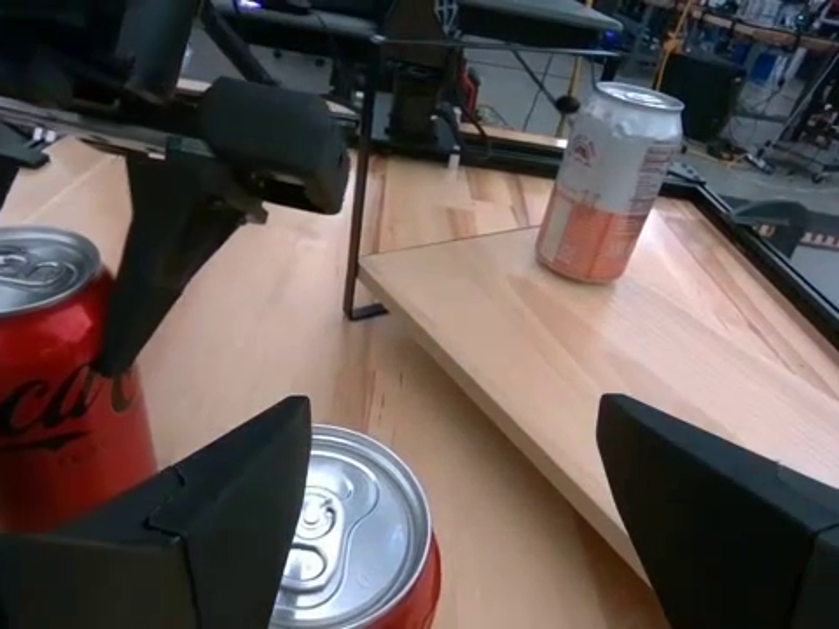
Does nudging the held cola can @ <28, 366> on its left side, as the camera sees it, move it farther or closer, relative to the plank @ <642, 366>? closer
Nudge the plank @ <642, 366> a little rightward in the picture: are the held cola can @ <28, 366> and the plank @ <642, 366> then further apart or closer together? further apart
